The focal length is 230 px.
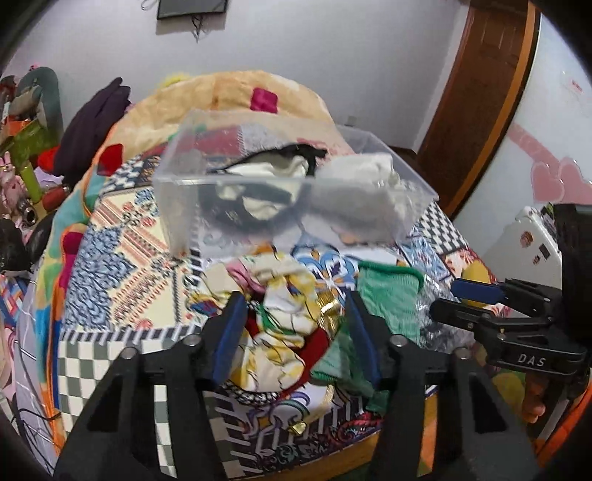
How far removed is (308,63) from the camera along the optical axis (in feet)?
3.86

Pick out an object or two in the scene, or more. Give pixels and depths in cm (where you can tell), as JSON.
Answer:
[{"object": "clear bin", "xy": [292, 207]}, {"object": "wooden door", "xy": [477, 96]}, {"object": "dark screen", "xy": [190, 7]}, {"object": "tan blanket", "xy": [221, 92], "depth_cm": 53.1}, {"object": "dark purple garment", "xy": [92, 125]}]

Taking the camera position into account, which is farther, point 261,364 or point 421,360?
point 261,364

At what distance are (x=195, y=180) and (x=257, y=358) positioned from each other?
112 mm

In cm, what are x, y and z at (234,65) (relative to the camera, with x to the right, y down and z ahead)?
(-38.1, -106.7, 105.9)

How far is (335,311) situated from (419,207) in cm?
14.5

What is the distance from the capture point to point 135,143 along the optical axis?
0.42 metres

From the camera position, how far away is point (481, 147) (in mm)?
1272

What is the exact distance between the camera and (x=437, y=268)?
241mm

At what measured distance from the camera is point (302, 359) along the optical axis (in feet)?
0.40

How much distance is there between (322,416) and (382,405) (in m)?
0.04

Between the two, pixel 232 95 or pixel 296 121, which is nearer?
pixel 296 121

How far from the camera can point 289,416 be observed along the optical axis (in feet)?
0.36

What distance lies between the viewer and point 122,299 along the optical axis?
0.437 feet

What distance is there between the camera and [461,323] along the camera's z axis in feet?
0.41

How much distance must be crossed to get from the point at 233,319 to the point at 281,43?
1.56 metres

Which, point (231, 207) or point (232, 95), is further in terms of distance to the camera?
point (232, 95)

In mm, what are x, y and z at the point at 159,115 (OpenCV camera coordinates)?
(-391, -354, 493)
